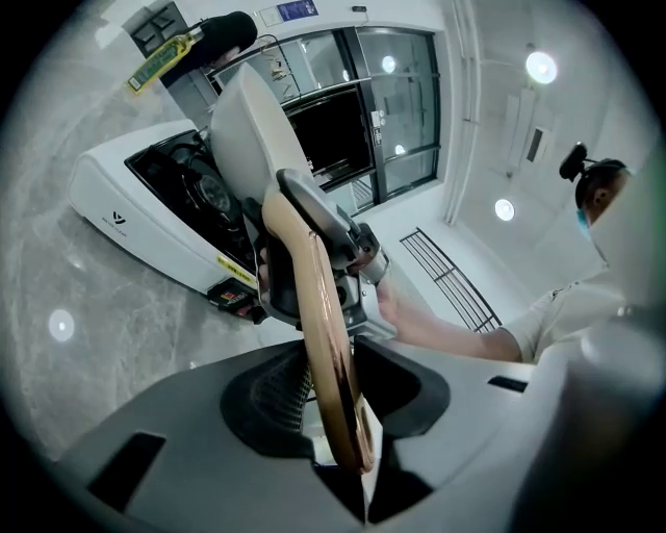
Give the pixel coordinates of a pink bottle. Not in view
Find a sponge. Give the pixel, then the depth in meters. Sponge not visible
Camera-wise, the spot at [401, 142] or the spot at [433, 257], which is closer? The spot at [401, 142]
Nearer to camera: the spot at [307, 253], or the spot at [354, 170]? The spot at [307, 253]
